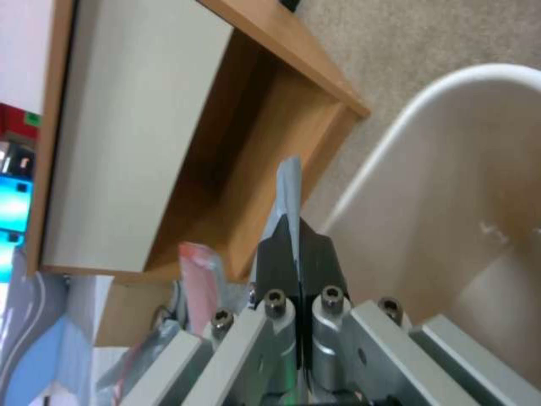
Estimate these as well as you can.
Question: What distance separates point 237,167 from the camera in metres? A rough figure will do. Reply in plain English.
Answer: The depth is 0.69 m.

Question: Give me the direct distance from point 375,116 to point 519,265. Answer in metres. A rough figure will do. Reply in plain English.
Answer: Roughly 0.26 m in a straight line.

Question: Point 104,226 — depth in metres? A rough figure will do. Reply in plain English.
Answer: Around 0.43 m.

Question: What is the depth value of point 179,21 in metres? A rough figure will do. Reply in plain English.
Answer: Roughly 0.31 m from the viewpoint.

Question: What is the distance between the camera and point 519,265 in metres? A rough figure will do. Reply in plain English.
Answer: It's roughly 0.31 m from the lens.

Question: How far do you reckon point 179,21 is from point 237,167 in metres? A rough figure will do. Reply in plain English.
Answer: I'd say 0.39 m.

Question: Tell me if point 300,79 is beyond 0.2 m from the camera.
Answer: yes

Question: Say the depth of point 246,232. Answer in metres. A rough figure will do. Reply in plain English.
Answer: Approximately 0.63 m.

